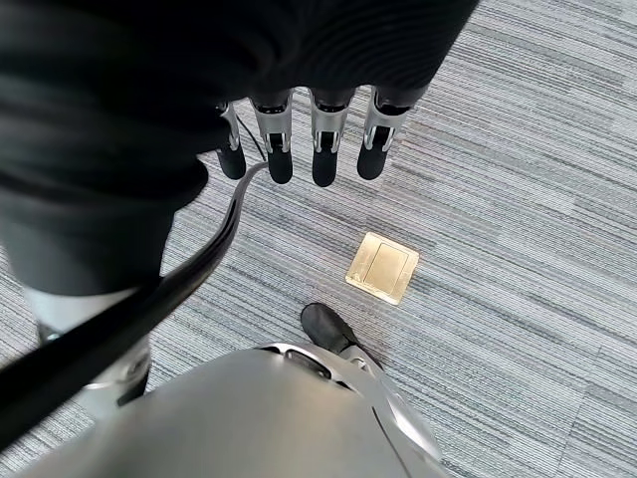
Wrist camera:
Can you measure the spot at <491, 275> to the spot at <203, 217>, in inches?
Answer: About 21.3 in.
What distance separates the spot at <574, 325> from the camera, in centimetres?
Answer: About 52.7 cm.
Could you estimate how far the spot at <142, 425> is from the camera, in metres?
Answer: About 0.072 m.
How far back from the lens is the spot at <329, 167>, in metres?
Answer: About 0.195 m.
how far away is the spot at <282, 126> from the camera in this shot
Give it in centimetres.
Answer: About 15.6 cm.
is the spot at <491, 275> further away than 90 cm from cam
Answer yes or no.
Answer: No.
